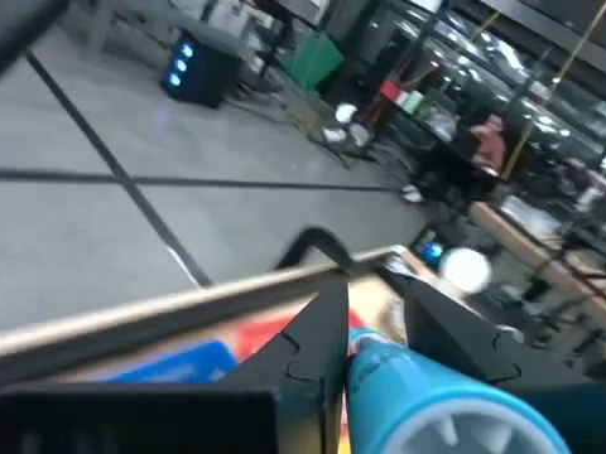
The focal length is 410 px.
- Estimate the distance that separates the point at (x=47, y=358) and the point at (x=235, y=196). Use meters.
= 2.346
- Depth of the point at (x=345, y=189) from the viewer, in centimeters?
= 379.5
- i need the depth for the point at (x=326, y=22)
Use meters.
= 4.782
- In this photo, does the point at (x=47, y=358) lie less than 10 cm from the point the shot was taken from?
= no
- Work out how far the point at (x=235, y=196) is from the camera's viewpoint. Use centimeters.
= 259.8
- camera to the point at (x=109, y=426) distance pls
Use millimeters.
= 37
